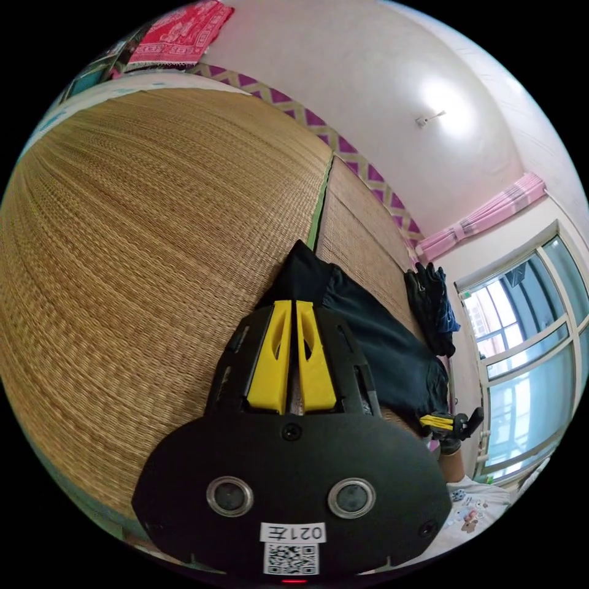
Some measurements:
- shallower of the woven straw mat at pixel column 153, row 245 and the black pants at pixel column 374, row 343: woven straw mat
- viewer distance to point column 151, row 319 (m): 0.134
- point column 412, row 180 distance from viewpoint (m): 1.405
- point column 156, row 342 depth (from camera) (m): 0.130
